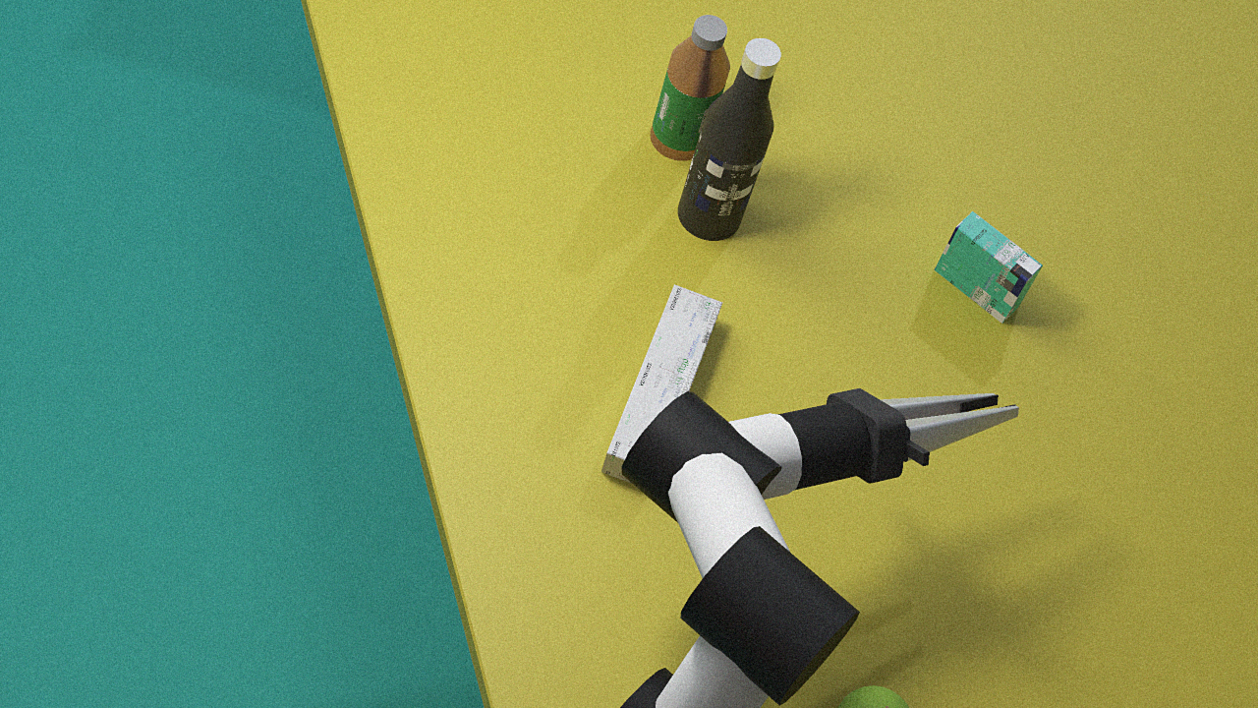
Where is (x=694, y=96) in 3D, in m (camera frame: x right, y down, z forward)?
(0.059, -0.231, 1.830)

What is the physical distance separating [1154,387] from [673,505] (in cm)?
58.5

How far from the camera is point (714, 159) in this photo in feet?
5.815

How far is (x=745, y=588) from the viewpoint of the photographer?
1339mm

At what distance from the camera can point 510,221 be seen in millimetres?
1841

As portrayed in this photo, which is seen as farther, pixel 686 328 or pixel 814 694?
pixel 686 328

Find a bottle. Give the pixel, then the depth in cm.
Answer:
(690, 88), 182.2 cm

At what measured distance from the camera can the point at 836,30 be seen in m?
2.028

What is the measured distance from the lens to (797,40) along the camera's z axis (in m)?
2.013

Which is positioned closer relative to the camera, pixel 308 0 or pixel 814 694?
pixel 814 694

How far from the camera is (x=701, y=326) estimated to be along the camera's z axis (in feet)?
5.818

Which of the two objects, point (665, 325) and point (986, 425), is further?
point (665, 325)

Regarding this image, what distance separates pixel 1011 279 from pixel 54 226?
1.502m

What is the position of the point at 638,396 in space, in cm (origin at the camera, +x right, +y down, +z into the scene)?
(0.8, 3.6, 172.5)

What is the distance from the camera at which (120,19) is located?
301.1cm

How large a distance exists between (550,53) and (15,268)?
1.117 m

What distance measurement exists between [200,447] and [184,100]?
1.886 ft

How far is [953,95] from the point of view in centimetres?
200.7
